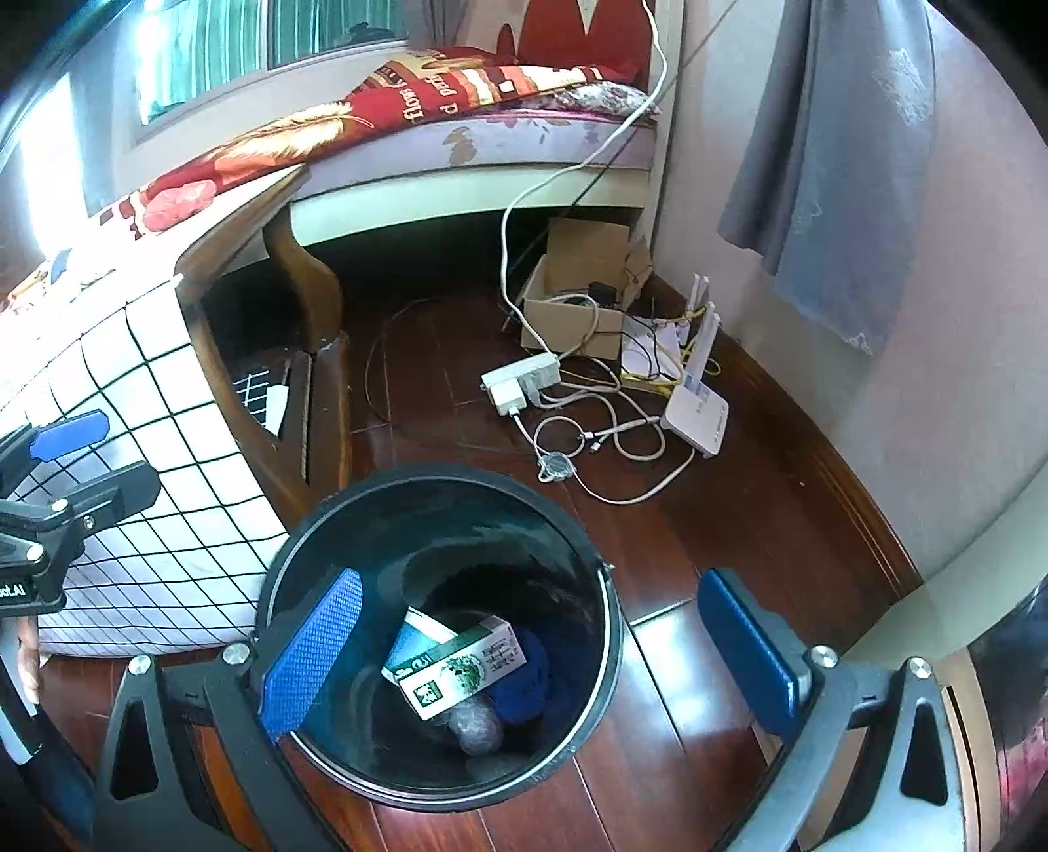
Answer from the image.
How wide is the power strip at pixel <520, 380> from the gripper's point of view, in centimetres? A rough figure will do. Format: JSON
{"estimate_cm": 8}

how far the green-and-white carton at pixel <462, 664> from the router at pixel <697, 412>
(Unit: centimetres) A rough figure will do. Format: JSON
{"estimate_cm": 54}

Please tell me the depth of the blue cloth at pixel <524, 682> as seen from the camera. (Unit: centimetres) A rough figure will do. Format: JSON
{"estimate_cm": 38}

